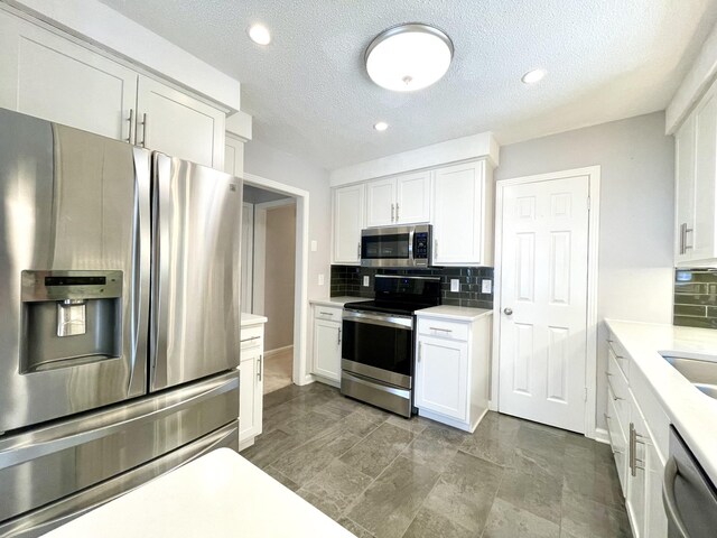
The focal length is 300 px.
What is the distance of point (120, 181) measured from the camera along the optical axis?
3.89ft

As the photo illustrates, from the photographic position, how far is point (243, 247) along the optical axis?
4035 mm

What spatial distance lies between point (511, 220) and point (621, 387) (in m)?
1.49

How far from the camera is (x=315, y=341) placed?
3.31 meters

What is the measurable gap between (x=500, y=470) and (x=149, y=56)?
3.09 metres

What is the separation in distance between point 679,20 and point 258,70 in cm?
209

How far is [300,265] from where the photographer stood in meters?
3.27

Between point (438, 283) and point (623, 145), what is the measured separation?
180 cm

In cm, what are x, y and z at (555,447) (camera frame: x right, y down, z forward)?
(144, 131, 216)

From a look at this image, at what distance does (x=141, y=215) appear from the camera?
1.24 meters

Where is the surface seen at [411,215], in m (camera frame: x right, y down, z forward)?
(0.53, -0.53, 2.97)

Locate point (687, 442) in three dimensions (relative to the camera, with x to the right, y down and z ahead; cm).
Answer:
(84, 44, 75)

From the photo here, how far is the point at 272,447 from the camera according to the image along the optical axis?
6.94 ft

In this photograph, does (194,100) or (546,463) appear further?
(546,463)

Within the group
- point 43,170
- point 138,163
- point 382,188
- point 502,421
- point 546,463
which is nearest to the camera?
point 43,170

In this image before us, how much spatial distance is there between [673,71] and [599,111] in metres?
0.45

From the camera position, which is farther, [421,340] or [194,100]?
[421,340]

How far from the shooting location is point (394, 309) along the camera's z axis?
2711 millimetres

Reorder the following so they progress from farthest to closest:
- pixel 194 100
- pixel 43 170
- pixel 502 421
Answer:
pixel 502 421, pixel 194 100, pixel 43 170

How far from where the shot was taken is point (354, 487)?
69.2 inches

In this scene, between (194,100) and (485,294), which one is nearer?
(194,100)

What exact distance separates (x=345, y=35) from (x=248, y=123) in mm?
1106

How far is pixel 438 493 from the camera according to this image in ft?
5.63
